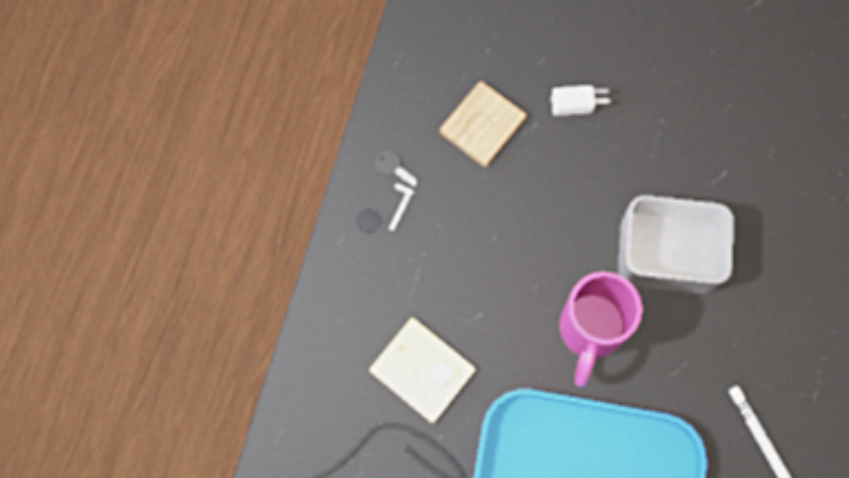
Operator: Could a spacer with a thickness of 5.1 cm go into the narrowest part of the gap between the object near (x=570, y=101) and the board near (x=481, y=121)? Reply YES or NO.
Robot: NO
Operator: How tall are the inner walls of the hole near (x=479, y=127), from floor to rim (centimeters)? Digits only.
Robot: 0.4
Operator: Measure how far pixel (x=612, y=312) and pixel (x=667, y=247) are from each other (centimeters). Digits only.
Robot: 9.2
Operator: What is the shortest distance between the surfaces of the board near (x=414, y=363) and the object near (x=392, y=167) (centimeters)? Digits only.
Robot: 14.4
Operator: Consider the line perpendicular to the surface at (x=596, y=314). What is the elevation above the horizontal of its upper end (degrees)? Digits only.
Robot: 90
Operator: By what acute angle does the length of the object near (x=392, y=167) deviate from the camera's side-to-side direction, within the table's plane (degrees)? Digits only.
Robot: 39
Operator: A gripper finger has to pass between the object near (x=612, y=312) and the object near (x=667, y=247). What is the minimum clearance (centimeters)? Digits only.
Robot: 2.4
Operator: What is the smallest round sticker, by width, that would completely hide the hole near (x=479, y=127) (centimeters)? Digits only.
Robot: 3.1
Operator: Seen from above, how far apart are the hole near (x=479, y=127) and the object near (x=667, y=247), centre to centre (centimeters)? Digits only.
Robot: 24.2
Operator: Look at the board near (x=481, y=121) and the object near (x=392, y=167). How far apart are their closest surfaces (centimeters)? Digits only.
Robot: 5.4
